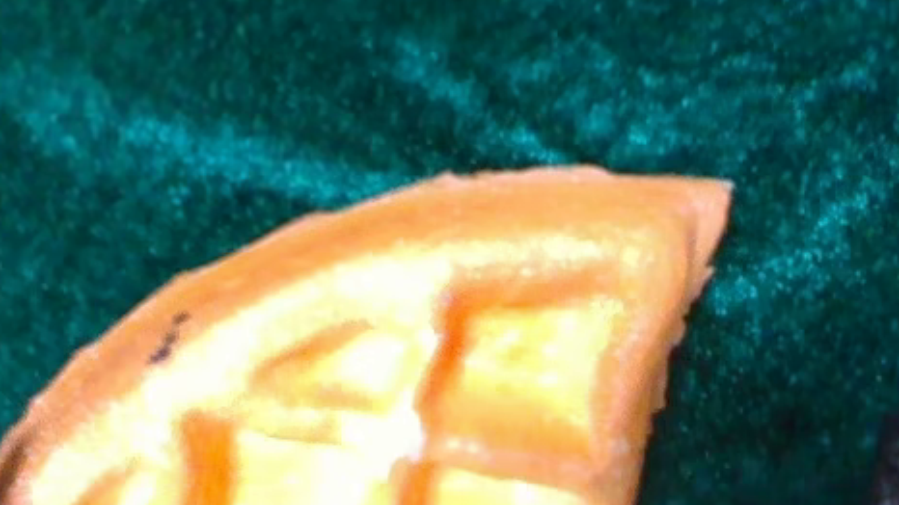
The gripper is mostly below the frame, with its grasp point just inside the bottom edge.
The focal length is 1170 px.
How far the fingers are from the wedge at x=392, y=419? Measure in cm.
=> 0.9 cm.
